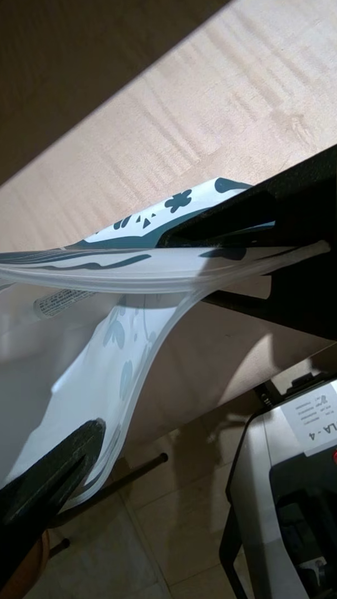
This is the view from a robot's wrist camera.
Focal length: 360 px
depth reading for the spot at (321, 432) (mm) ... 625
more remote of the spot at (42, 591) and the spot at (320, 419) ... spot at (42, 591)
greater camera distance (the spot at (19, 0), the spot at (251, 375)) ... spot at (19, 0)
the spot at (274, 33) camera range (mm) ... 209
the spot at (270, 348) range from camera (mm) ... 200
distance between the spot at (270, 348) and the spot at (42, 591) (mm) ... 1284
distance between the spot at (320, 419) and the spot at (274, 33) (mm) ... 595
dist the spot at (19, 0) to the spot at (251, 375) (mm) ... 338
